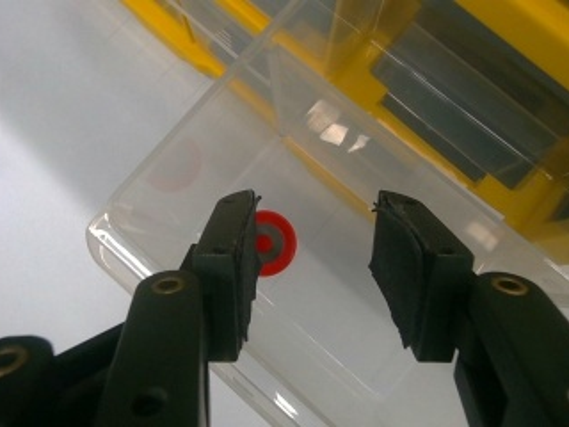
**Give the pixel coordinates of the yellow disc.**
I can't answer that: there isn't a yellow disc in the photo.

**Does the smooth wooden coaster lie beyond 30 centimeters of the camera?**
I don't see a smooth wooden coaster.

**What's the distance to the spot at column 82, row 317 from the camera position?**
28.5 centimeters

**Depth check: is the spot at column 461, row 166 in front of the spot at column 322, row 301 from the camera's point of view?**
yep

